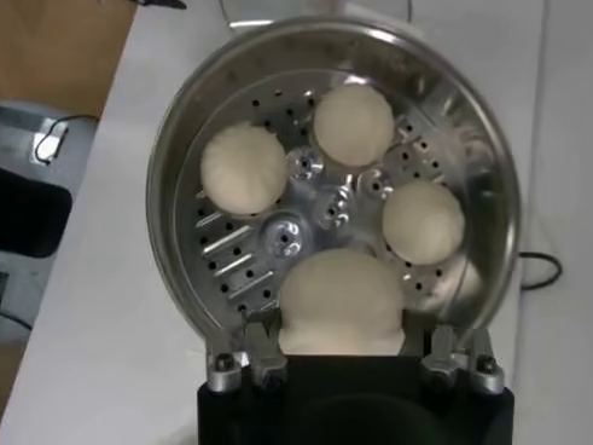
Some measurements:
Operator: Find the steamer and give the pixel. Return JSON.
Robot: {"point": [169, 144]}
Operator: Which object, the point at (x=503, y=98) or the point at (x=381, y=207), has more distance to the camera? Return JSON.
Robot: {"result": "point at (x=503, y=98)"}
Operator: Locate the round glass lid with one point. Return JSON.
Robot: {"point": null}
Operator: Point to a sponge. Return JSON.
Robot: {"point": null}
